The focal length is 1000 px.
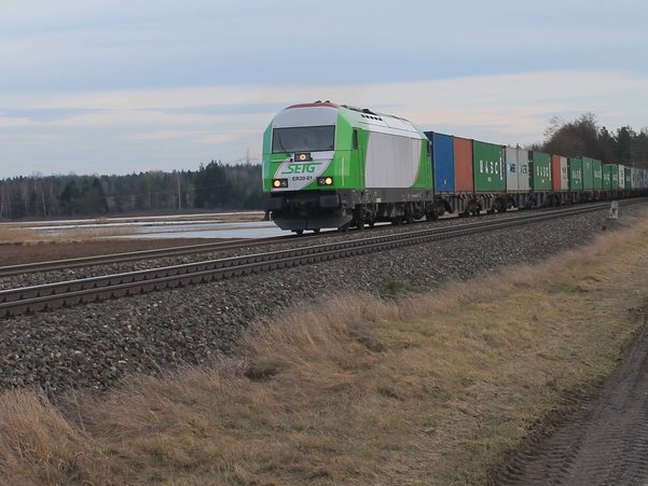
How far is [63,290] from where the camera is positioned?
16203 millimetres

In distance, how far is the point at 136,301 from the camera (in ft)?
49.3

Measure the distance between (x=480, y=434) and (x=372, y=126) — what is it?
2485 cm

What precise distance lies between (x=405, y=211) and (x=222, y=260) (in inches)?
697

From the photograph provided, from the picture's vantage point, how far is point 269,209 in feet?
104

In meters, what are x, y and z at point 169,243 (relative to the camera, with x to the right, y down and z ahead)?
(-6.15, -0.02, 40.37)

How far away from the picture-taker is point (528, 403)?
956cm

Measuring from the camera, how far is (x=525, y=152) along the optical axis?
58.5 meters

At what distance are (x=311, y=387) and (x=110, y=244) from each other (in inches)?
1306

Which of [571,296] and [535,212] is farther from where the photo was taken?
[535,212]

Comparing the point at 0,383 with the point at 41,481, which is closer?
the point at 41,481

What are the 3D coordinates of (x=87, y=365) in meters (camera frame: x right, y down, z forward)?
(-2.73, 1.41, 11.82)

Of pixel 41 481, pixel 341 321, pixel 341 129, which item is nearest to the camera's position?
pixel 41 481

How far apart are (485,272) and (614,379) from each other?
38.2 ft

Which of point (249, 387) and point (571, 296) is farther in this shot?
point (571, 296)

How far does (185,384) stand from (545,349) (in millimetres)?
4630

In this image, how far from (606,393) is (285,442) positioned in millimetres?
3551

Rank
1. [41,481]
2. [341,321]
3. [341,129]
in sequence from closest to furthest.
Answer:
[41,481]
[341,321]
[341,129]

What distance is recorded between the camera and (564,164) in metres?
68.6

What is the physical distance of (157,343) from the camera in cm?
1308

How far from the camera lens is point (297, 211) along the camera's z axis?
31066mm

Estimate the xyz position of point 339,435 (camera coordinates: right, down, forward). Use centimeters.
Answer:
(13, 160, 850)

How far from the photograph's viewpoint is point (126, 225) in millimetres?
77328
